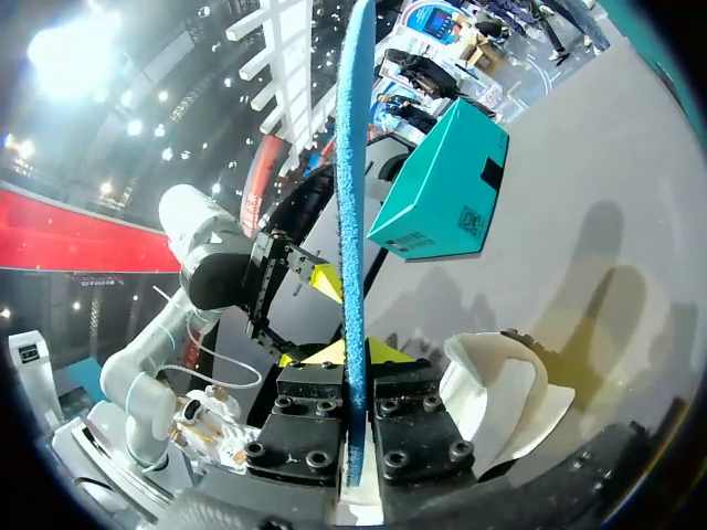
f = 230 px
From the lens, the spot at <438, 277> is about 0.461m away.
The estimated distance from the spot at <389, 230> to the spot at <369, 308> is 0.393m.
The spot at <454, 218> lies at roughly 0.347m from the camera.
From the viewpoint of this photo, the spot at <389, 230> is 0.503m away.
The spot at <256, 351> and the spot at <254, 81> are 5.936m apart.
